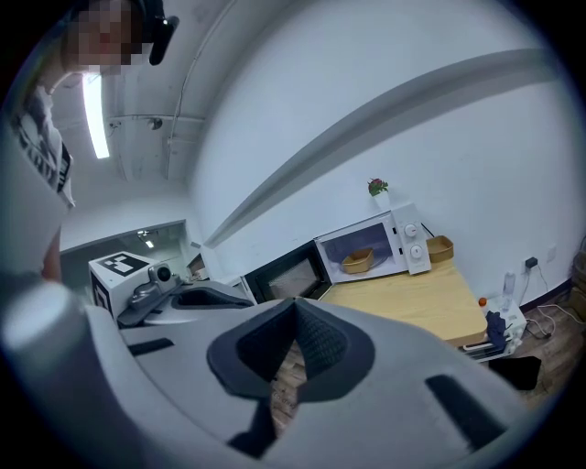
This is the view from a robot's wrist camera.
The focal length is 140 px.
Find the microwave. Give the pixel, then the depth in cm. x=414, y=240, 37.3 cm
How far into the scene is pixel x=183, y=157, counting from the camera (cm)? 204.4 cm
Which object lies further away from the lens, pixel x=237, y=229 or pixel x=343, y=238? Pixel x=237, y=229
